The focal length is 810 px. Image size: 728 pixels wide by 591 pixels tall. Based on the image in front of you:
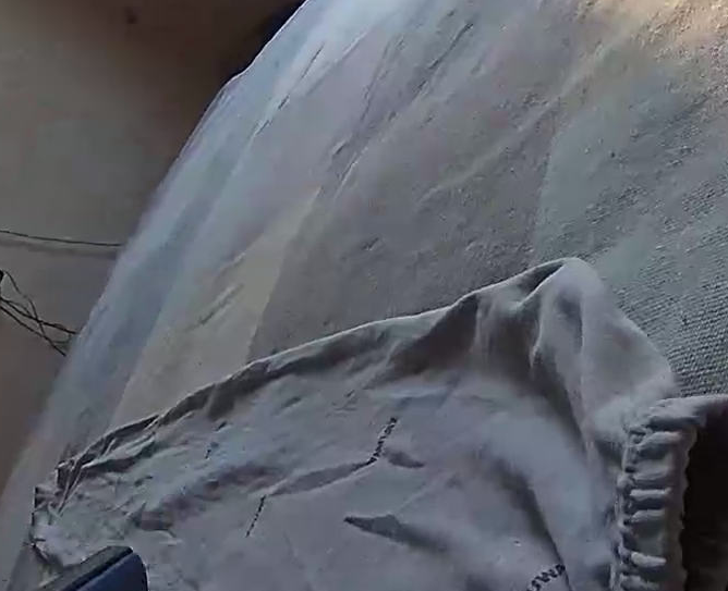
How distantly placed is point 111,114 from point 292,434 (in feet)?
8.01

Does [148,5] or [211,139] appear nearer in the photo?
[211,139]

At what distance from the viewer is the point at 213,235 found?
0.78 meters

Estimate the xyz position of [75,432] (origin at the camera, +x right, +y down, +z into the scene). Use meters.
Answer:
(-0.335, 0.153, 0.891)

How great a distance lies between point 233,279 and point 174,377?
0.08m

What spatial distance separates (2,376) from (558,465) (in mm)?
2156

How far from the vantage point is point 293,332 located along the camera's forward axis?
400 millimetres

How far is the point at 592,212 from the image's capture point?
0.767 feet

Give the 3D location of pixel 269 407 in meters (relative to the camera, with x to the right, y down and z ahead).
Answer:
(-0.044, 0.051, 0.370)

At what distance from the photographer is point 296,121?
2.418ft

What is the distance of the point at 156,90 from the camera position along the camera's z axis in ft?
8.76

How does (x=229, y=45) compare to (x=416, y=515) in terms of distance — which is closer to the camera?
(x=416, y=515)

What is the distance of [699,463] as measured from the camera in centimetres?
11.9

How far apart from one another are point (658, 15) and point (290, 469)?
220mm

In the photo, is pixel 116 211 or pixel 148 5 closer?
pixel 116 211

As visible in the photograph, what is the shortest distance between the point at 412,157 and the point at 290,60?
2.477ft

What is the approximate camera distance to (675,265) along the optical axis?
0.19m

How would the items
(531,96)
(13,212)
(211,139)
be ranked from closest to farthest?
(531,96) → (211,139) → (13,212)

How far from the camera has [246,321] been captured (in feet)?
1.60

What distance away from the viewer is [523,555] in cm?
17.5

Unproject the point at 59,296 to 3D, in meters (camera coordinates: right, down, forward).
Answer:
(-0.881, -0.009, 2.240)

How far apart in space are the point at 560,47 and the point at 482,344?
0.15 metres

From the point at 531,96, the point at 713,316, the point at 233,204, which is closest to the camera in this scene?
the point at 713,316
